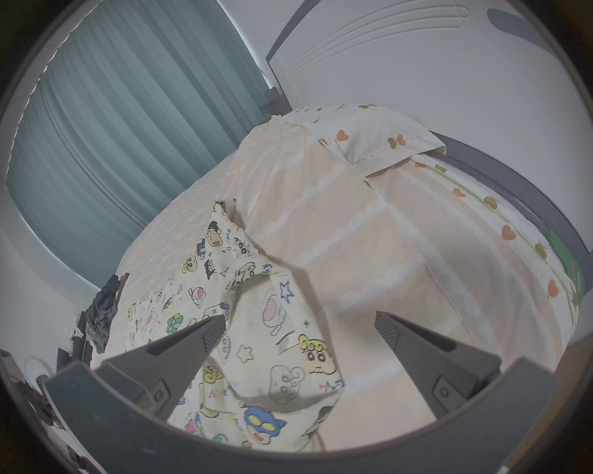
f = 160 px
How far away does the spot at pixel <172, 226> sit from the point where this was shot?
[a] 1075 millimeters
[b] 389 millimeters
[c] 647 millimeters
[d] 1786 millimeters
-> c
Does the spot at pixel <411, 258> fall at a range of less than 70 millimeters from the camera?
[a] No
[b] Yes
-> a
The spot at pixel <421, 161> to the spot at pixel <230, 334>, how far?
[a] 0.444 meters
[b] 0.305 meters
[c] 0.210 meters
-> a
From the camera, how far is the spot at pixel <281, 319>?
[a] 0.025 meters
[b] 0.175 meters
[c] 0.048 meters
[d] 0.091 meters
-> b
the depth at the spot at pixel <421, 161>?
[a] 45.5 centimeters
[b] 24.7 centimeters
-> b
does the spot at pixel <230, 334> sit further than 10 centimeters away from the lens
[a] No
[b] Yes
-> b
